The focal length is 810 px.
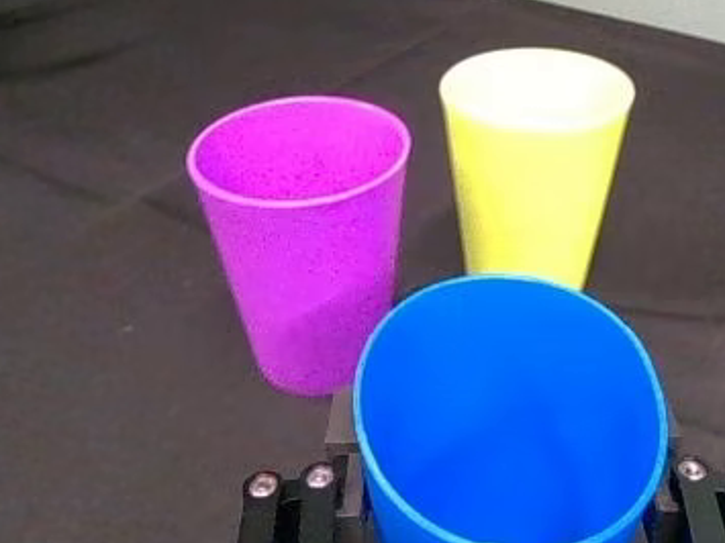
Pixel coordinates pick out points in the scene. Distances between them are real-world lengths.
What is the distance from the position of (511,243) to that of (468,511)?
9.5cm

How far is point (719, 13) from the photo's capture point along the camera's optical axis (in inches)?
28.36

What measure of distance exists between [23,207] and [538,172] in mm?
238

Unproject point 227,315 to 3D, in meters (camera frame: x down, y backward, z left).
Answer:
(0.016, -0.302, 0.048)

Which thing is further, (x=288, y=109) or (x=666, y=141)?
(x=666, y=141)

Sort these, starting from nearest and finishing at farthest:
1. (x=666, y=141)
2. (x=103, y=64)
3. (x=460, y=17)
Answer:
(x=666, y=141) → (x=103, y=64) → (x=460, y=17)

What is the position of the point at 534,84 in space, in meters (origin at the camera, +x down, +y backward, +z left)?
(-0.067, -0.279, -0.061)

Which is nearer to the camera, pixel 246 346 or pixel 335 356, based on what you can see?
pixel 335 356

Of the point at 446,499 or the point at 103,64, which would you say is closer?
the point at 446,499

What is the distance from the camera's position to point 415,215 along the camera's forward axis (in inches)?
13.73

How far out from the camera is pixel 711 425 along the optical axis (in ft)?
0.81

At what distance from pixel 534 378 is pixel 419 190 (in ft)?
0.63

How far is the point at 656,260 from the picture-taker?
0.31 metres

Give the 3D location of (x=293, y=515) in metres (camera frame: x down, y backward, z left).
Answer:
(0.047, -0.162, 0.013)

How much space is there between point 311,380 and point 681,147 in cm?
23.4

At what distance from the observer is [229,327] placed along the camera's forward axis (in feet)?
0.97

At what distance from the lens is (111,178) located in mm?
384

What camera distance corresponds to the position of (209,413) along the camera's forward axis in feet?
0.87

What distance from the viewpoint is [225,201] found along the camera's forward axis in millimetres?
215

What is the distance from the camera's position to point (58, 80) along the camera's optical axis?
473mm

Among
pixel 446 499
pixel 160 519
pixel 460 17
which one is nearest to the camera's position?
pixel 446 499

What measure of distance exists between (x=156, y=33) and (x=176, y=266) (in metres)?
0.26

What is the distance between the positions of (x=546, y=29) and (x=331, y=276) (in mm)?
347
